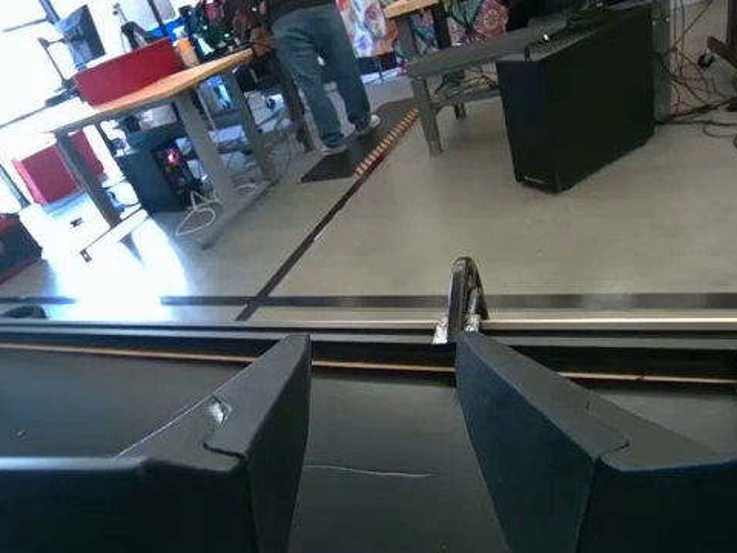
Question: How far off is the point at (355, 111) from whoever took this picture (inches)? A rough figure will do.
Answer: 136

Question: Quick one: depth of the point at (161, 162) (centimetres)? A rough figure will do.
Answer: 346

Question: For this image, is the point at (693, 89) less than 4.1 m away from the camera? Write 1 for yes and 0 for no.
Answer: 1

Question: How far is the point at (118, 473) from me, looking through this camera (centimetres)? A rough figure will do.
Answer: 3

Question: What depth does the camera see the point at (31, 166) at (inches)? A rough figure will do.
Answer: 186

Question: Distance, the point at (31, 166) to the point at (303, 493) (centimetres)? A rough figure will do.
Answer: 566

